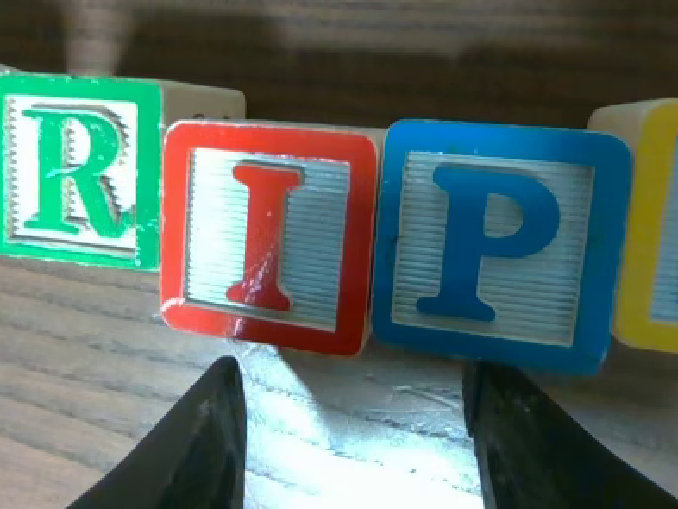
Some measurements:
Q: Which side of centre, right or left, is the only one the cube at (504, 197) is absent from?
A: Left.
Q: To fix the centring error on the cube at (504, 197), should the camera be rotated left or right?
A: Right.
